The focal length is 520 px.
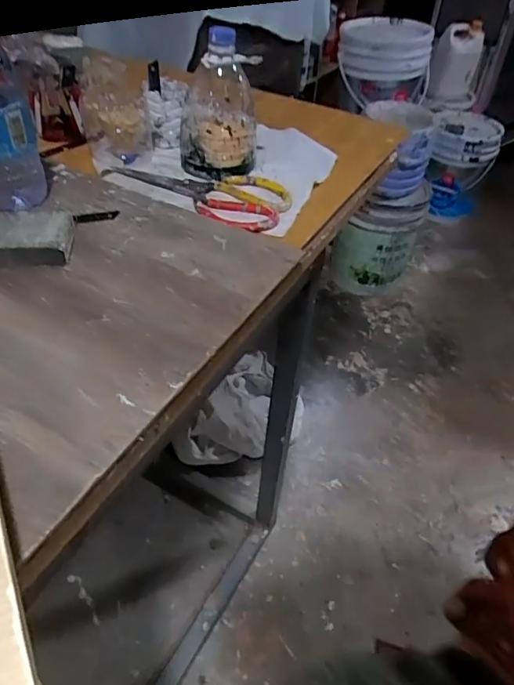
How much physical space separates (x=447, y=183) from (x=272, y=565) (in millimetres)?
1648

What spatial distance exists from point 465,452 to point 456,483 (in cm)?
10.0

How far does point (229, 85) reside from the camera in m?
0.630

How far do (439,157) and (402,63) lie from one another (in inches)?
18.49

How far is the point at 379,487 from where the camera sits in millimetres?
1314

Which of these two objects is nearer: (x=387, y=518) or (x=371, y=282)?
(x=387, y=518)

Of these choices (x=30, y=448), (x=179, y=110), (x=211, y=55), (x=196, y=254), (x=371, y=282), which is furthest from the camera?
(x=371, y=282)

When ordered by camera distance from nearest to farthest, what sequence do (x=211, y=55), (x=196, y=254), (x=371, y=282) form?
(x=196, y=254) → (x=211, y=55) → (x=371, y=282)

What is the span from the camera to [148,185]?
640 mm

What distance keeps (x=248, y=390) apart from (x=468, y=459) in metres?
0.606

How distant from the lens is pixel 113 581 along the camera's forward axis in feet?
3.608

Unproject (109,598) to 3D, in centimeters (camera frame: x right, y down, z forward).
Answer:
(-30.7, 53.2, 107.9)

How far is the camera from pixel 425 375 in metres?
1.619

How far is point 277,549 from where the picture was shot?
1191 millimetres

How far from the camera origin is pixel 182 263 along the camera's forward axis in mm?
527

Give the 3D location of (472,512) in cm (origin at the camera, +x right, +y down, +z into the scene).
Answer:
(52.2, 41.2, 125.8)

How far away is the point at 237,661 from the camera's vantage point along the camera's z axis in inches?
39.90

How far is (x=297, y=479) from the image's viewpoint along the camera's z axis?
4.337ft

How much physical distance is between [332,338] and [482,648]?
1433 mm

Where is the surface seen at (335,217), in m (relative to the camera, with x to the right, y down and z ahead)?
(0.099, -0.157, 0.650)

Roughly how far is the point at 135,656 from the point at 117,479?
0.812 meters

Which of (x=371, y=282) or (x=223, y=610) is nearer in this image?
(x=223, y=610)

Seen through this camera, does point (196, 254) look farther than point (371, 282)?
No
